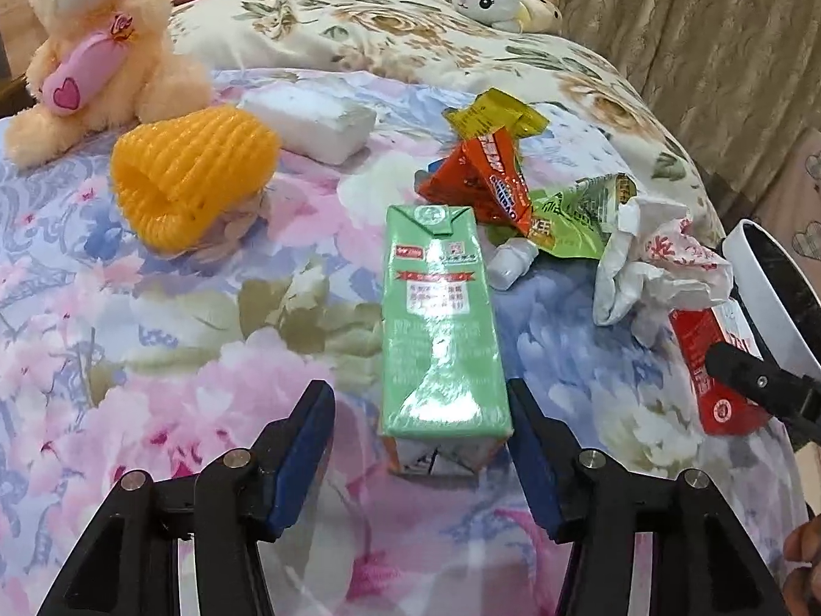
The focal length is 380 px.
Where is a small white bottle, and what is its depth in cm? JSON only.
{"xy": [511, 263], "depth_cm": 17.4}
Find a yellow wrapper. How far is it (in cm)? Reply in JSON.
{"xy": [493, 116], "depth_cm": 23.0}
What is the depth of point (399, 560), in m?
0.095
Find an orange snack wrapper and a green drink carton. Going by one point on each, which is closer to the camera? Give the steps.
Orange snack wrapper: at (484, 180), depth ≈ 18.1 cm
Green drink carton: at (441, 327), depth ≈ 10.5 cm
Comparison: 10.5 < 18.1
Closer: green drink carton
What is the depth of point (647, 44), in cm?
102.0
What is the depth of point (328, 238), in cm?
18.1
